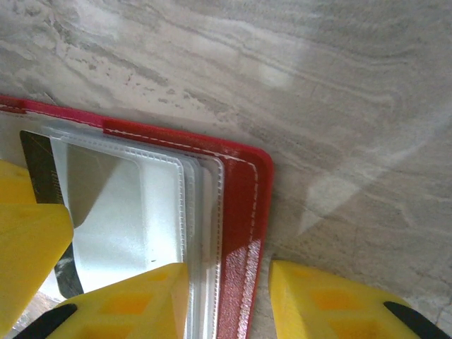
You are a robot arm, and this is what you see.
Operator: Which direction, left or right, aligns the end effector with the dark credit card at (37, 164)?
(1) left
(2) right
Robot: (1) left
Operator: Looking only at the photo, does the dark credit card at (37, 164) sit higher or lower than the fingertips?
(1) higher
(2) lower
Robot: (1) higher
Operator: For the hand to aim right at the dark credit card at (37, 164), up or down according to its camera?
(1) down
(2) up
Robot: (2) up
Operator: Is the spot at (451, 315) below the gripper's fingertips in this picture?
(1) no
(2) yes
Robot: (2) yes
